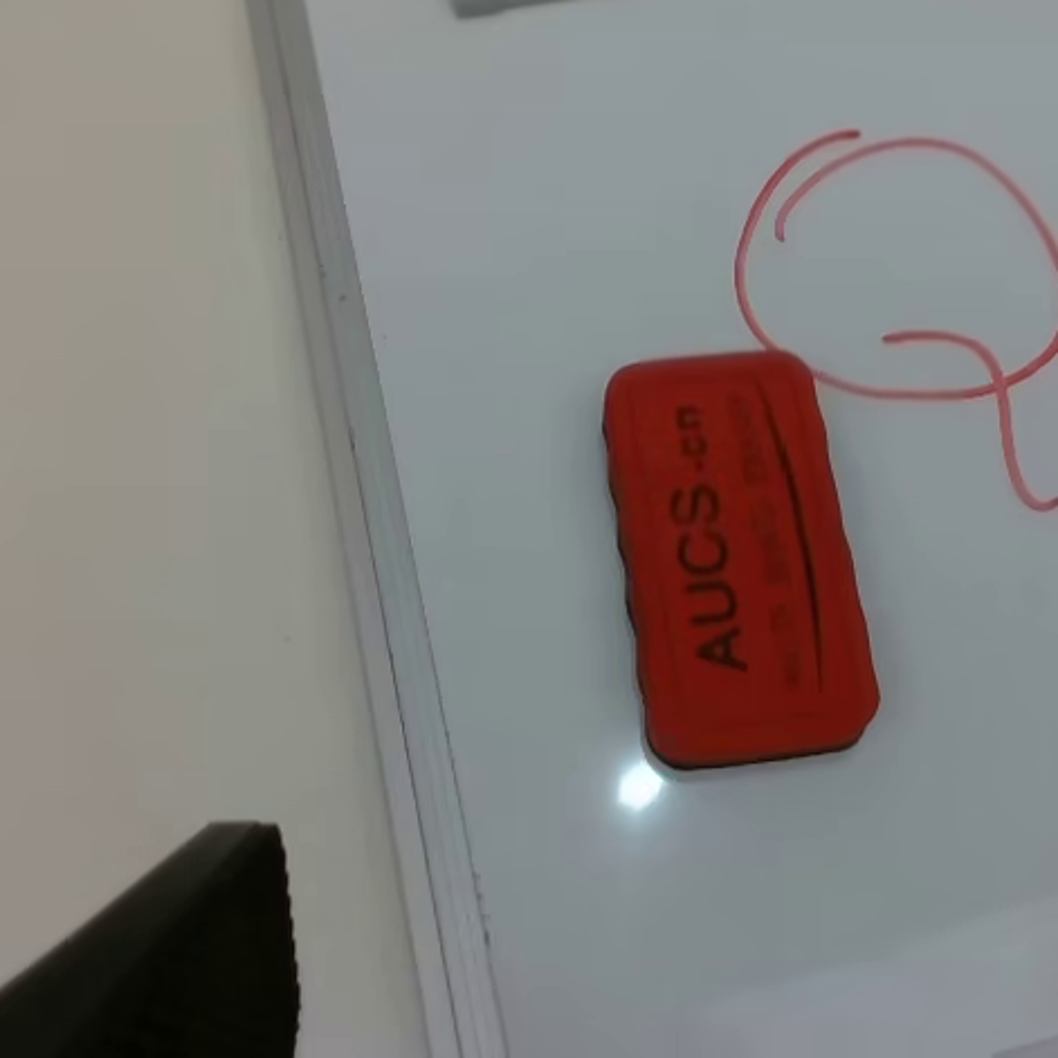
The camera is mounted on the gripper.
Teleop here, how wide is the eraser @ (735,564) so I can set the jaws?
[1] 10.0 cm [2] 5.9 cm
2
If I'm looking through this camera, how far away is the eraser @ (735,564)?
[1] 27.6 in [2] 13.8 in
2
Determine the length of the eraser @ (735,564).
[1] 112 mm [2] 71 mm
1
